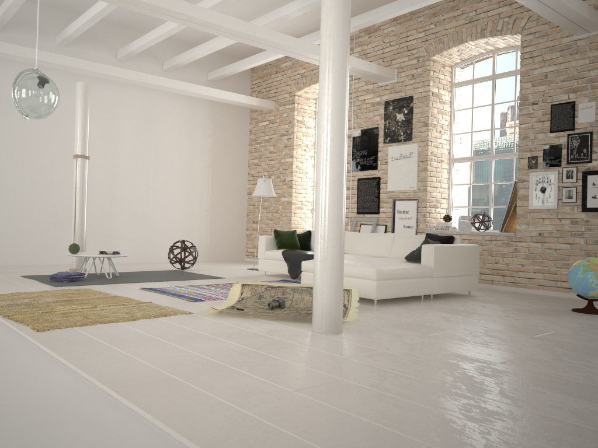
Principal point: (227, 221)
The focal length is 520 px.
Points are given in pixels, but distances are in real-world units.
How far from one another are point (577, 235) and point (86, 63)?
8.03 m

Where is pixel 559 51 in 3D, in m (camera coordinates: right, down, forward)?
(4.55, -2.33, 7.12)

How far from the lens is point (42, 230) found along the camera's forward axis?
961 centimetres

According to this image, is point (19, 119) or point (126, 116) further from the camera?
point (126, 116)

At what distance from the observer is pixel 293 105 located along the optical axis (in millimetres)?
11300

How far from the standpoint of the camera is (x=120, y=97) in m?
10.5

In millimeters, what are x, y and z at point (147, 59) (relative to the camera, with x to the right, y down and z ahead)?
(-1665, -3387, 10863)

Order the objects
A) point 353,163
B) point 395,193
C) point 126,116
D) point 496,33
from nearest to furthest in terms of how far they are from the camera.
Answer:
point 496,33 < point 395,193 < point 353,163 < point 126,116

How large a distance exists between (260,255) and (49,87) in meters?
4.55

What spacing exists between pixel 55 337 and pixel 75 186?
5.14 meters

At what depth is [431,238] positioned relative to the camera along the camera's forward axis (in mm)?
7020

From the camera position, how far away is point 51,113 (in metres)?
5.65

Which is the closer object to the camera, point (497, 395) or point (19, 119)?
point (497, 395)

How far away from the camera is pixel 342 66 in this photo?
13.4ft

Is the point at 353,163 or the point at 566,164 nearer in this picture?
the point at 566,164

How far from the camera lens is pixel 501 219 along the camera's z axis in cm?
835

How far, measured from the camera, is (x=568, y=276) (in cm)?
573

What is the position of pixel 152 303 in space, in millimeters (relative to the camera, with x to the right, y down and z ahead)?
(-765, 846, 5345)

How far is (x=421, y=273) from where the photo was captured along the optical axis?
6.08 m

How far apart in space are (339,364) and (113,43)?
29.4 feet

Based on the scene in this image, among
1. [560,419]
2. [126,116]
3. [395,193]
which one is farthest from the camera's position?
[126,116]

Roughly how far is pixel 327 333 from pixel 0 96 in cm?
761

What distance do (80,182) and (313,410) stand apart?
6.87 meters
